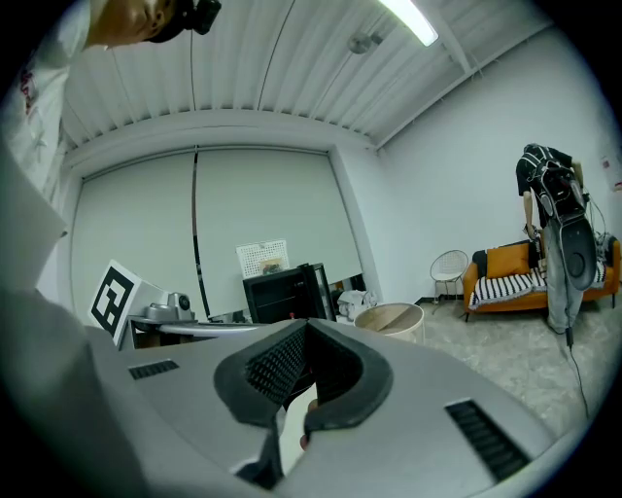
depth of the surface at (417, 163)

1.743 m

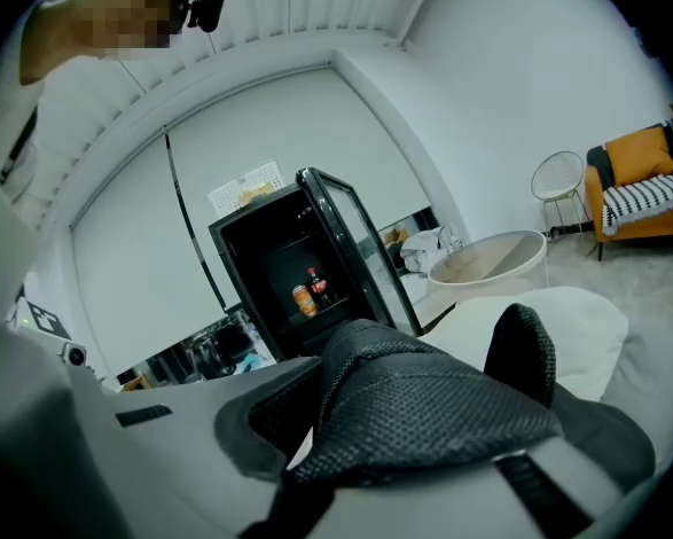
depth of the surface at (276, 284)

0.746 m

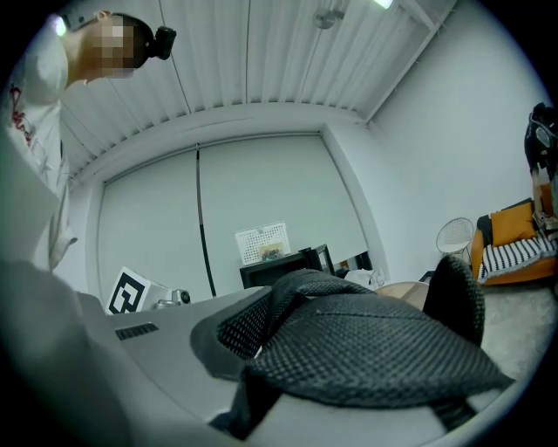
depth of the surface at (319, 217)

1.387 m

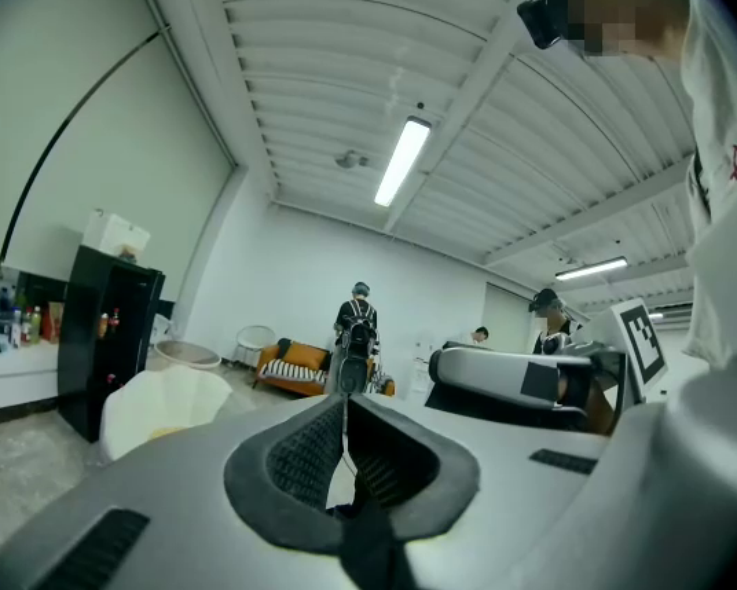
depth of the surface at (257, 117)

1.631 m

